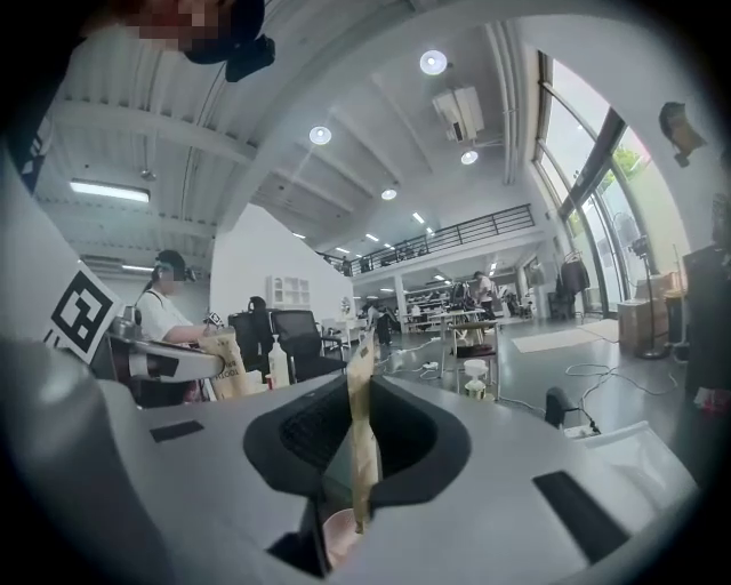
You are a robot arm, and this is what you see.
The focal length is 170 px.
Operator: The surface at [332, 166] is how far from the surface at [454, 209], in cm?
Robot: Straight line: 430.8 cm.
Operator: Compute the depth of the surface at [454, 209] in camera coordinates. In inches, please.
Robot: 204.6 in from the camera.
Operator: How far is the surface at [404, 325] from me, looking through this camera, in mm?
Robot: 5995 mm or so.
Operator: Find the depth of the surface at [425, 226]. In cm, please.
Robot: Roughly 661.6 cm from the viewpoint.
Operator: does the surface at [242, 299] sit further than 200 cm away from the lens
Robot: Yes.
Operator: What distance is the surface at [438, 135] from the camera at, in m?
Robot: Roughly 3.738 m.
